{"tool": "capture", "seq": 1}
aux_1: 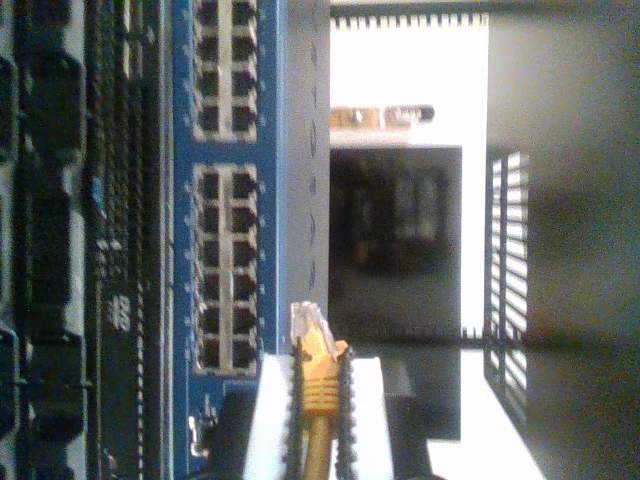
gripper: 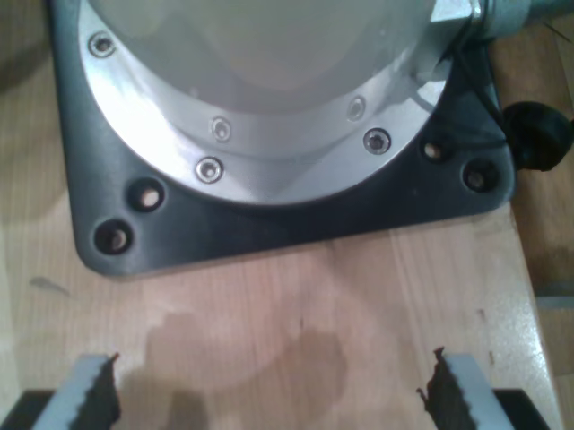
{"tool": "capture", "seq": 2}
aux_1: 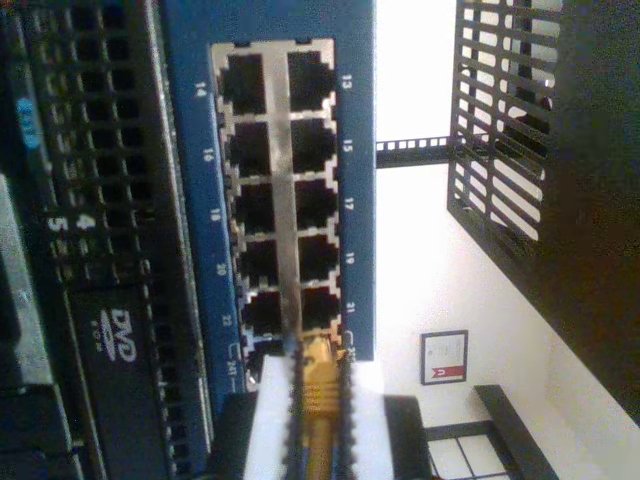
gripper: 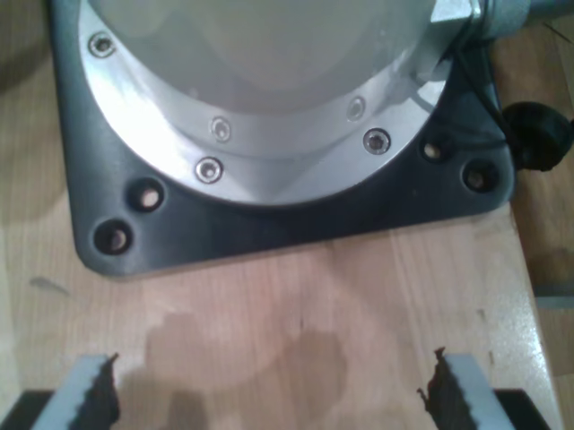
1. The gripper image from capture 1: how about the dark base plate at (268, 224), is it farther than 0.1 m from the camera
Yes.
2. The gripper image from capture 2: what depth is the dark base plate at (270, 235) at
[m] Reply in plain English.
Roughly 0.177 m.
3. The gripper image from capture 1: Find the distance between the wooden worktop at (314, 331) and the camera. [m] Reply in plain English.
Roughly 0.177 m.
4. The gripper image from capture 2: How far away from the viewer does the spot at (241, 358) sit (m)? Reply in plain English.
The camera is 0.175 m from the spot at (241, 358).
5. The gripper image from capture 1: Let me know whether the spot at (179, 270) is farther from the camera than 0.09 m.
Yes.
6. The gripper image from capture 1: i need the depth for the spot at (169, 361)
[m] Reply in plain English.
The depth is 0.175 m.
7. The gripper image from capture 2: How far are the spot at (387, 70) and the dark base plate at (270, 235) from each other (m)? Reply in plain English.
About 0.063 m apart.
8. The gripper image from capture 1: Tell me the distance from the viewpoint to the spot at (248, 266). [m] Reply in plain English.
It's 0.180 m away.
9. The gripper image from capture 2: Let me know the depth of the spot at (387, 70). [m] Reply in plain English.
0.144 m.
